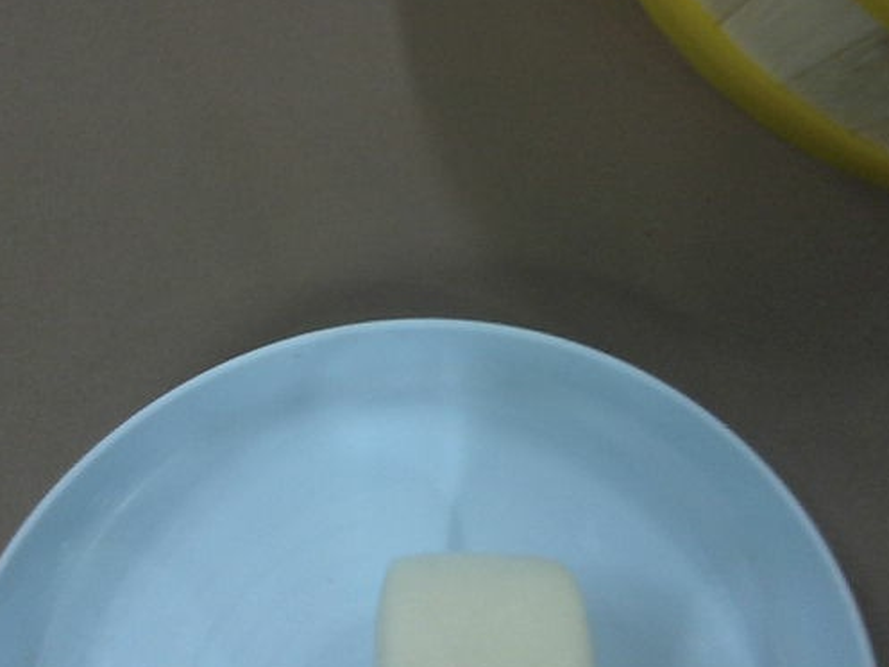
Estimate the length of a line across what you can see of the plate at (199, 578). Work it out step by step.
True size ≈ 14.8 cm
Opposite edges: (25, 520), (811, 520)
Size in pixels = 811 - 25 = 786 px
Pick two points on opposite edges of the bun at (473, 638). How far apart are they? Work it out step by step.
True size ≈ 3.0 cm
Opposite edges: (378, 638), (589, 638)
Size in pixels = 589 - 378 = 211 px
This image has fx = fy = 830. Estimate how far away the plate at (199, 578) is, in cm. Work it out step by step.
Depth = focal length · true size / size in pixels = 830 · 14.8 / 786 = 15.6 cm
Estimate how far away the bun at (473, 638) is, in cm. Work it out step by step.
Depth = focal length · true size / size in pixels = 830 · 3.0 / 211 = 11.8 cm
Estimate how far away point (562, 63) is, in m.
0.18
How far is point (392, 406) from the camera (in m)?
0.17
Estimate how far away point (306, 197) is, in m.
0.18
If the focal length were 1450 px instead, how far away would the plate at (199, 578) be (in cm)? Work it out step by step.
Depth = focal length · true size / size in pixels = 1450 · 14.8 / 786 = 27.3 cm
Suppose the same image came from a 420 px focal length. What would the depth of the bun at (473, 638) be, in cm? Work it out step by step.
Depth = focal length · true size / size in pixels = 420 · 3.0 / 211 = 6.0 cm
